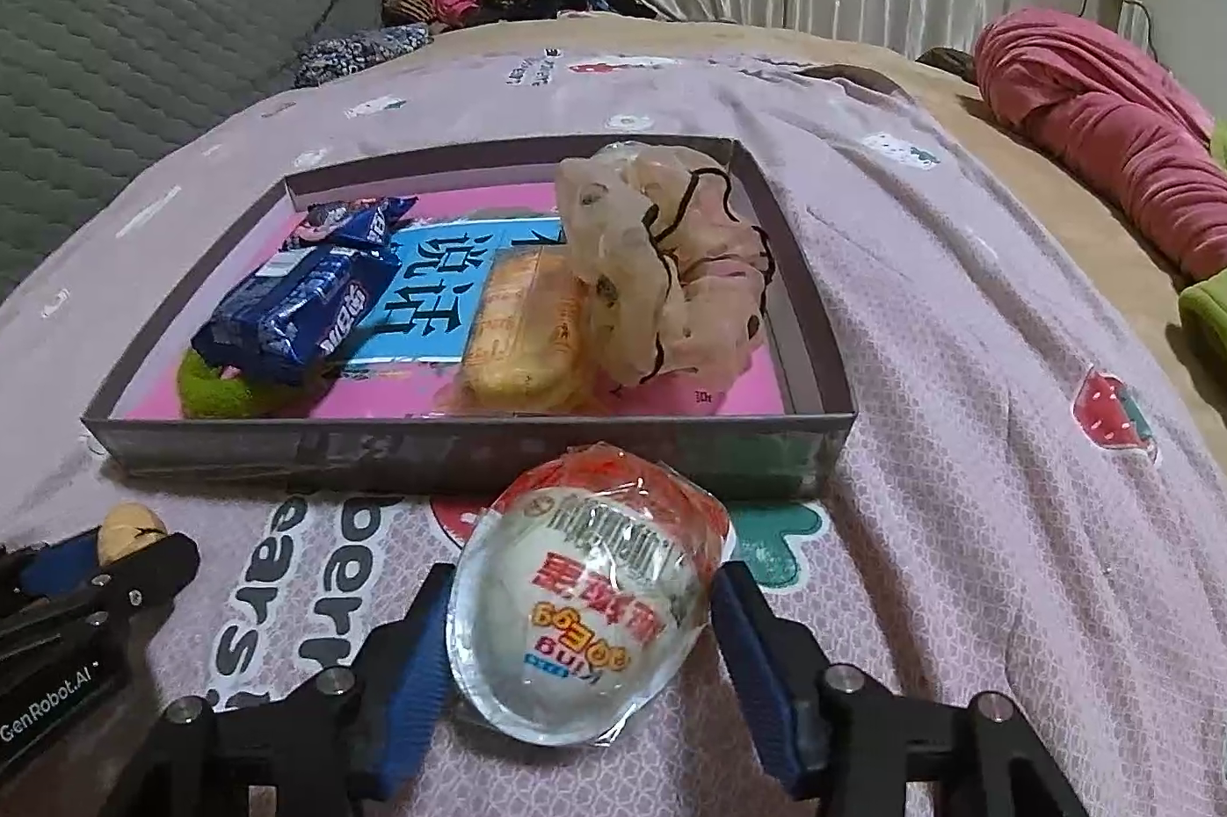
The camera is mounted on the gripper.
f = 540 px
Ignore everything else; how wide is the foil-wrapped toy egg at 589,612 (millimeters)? 52 millimeters.
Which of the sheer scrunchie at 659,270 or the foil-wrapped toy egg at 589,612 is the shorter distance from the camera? The foil-wrapped toy egg.
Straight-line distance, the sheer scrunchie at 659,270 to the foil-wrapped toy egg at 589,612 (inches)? 3.4 inches.
